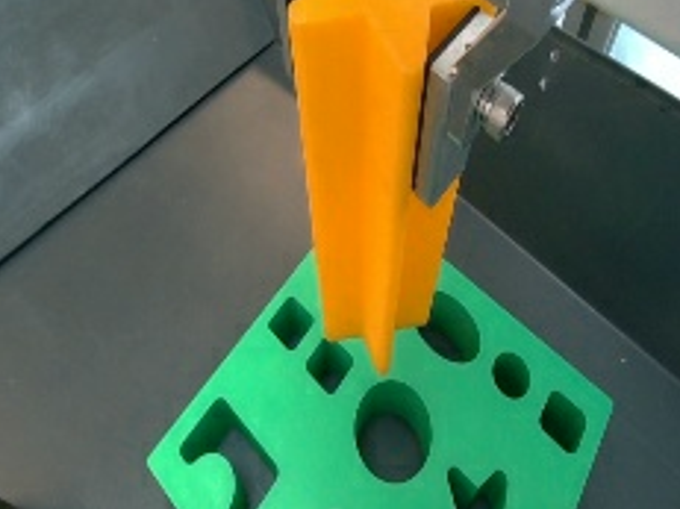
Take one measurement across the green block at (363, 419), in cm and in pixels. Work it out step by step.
True span ≈ 29.8 cm
Edges: (178, 419), (607, 419)
Apparent span = 607 - 178 = 429 px
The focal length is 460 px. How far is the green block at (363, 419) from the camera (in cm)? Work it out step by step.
Distance from the camera = focal length · true span / apparent span = 460 · 29.8 / 429 = 32.0 cm
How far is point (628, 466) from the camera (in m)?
0.346
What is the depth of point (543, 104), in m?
0.357
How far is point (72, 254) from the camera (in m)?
0.446
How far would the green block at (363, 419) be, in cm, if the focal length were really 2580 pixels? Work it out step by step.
Distance from the camera = focal length · true span / apparent span = 2580 · 29.8 / 429 = 179.2 cm
